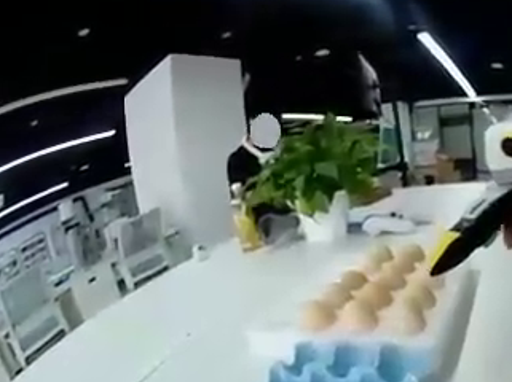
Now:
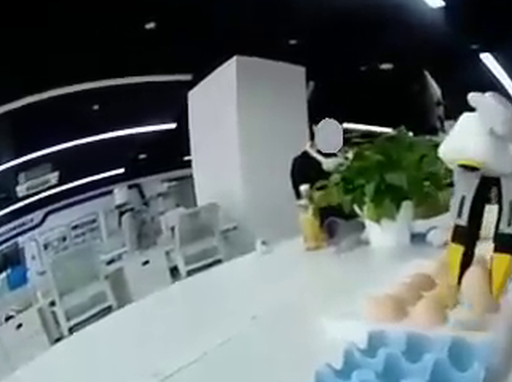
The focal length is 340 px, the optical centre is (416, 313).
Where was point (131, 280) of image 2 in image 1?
[80, 300]
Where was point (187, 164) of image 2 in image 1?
[127, 171]
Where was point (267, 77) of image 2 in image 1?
[201, 73]
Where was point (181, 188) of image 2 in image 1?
[124, 196]
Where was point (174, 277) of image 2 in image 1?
[122, 291]
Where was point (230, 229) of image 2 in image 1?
[173, 235]
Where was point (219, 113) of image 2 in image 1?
[156, 115]
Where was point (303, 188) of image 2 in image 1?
[235, 187]
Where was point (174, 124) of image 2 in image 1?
[113, 131]
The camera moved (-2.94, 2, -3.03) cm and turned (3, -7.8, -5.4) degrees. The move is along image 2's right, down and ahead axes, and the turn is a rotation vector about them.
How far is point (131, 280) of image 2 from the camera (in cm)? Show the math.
Same point in image 1: (80, 300)
Lens distortion: too large to triangulate
Estimated depth ≈ 185.7 cm
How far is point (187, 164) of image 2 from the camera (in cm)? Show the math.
Same point in image 1: (127, 171)
Lens distortion: too large to triangulate
Estimated depth ≈ 409.0 cm
